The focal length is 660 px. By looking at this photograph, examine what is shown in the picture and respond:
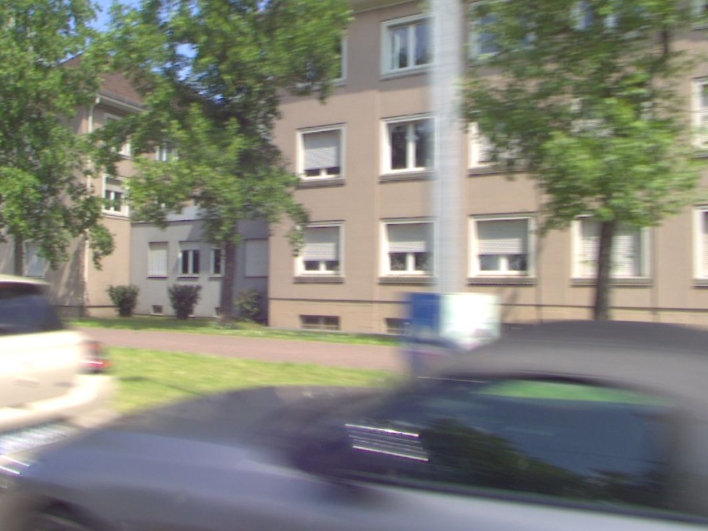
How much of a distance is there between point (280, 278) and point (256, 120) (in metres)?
8.12

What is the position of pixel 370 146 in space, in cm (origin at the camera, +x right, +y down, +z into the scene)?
(54, -427, 2469)

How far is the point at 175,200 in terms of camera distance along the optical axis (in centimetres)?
1740

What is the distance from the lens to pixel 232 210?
20240mm

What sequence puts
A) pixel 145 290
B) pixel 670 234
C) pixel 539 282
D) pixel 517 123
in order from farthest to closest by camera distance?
pixel 145 290, pixel 539 282, pixel 670 234, pixel 517 123

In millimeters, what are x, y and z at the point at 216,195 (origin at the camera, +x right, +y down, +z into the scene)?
(-4234, -2060, 19703)

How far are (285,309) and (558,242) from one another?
10.4 meters

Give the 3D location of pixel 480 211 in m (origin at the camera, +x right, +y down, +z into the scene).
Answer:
(4.22, -1.74, 22.92)

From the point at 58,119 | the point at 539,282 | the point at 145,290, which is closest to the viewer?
the point at 539,282

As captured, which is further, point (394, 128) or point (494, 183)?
point (394, 128)

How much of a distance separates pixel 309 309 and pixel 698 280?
12.8 m

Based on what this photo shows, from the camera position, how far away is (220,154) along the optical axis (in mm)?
18248

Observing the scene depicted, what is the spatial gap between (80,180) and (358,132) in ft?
44.2

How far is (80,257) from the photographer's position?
2909 cm

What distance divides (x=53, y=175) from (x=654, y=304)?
22.1 meters

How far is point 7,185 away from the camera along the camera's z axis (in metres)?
22.6

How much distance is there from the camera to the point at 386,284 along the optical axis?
24.3m

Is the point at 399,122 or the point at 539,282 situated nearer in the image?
the point at 539,282

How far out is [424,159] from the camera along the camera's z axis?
95.7 feet

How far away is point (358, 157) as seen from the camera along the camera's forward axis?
24.9m

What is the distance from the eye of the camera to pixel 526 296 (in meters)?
22.2

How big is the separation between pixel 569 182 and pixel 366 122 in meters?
11.9
